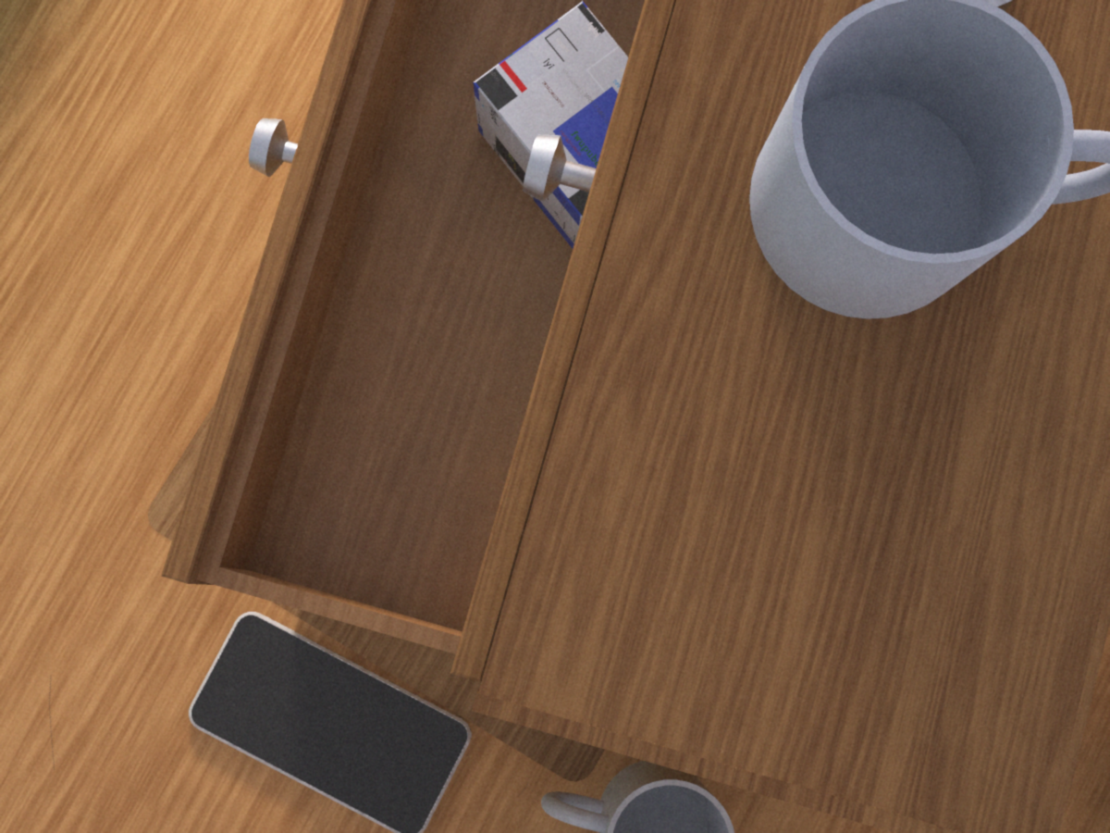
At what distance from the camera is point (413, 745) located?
88.5cm

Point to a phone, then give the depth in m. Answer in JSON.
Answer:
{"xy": [330, 724], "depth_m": 0.886}

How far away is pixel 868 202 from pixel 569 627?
7.58 inches

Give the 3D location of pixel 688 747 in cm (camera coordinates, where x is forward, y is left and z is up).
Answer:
(52.7, -4.8, -11.9)

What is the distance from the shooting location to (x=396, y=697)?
2.914ft

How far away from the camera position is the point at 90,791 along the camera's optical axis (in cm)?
88.7

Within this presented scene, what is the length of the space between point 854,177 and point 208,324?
1.635 ft

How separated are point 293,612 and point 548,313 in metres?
0.288

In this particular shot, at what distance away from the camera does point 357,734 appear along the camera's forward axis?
0.885 m

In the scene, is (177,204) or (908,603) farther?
(177,204)

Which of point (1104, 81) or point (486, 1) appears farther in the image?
point (486, 1)

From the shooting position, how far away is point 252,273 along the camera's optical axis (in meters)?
0.927

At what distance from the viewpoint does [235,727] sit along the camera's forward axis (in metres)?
0.885

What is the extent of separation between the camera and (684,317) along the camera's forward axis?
547 millimetres

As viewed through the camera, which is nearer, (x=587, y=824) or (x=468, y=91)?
(x=468, y=91)

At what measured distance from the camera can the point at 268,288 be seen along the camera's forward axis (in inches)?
25.50

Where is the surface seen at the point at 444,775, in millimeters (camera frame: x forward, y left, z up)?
(883, 66, -215)

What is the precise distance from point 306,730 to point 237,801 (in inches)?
2.39
